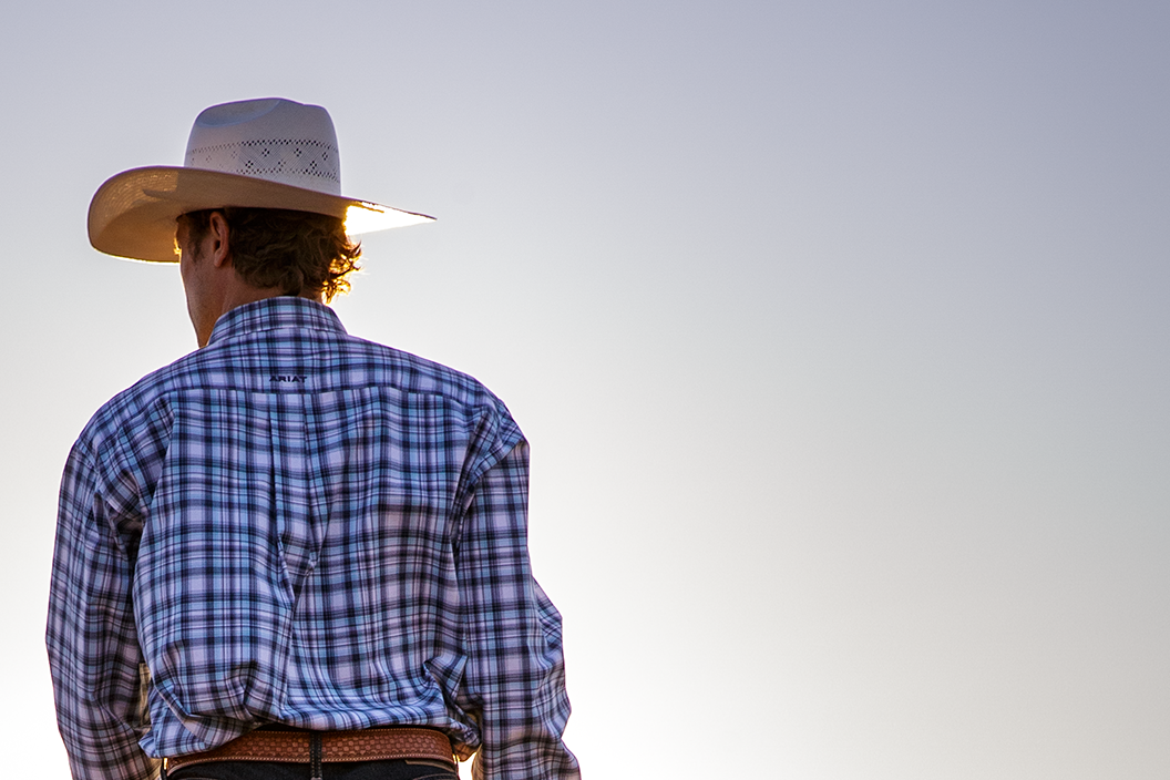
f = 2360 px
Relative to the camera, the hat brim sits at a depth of 8.6 feet.
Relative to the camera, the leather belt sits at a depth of 7.3 feet.
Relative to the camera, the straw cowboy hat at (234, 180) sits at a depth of 8.3 feet.
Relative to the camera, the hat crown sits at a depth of 8.4 feet.
